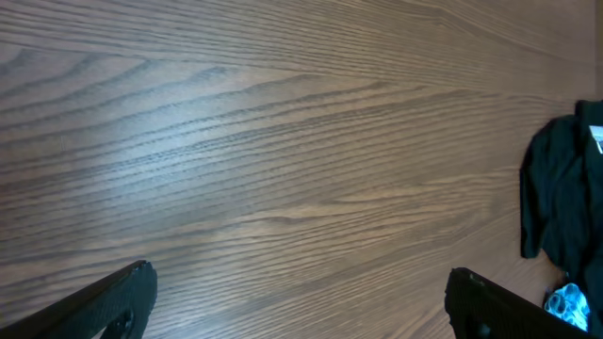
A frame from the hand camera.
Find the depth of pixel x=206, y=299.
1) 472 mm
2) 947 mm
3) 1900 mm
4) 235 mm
4
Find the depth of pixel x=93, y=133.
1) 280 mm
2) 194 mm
2
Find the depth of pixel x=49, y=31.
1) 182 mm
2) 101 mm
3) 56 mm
1
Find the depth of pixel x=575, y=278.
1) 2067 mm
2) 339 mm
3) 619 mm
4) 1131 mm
3
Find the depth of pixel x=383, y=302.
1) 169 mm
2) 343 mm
2
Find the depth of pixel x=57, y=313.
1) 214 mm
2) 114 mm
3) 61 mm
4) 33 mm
3
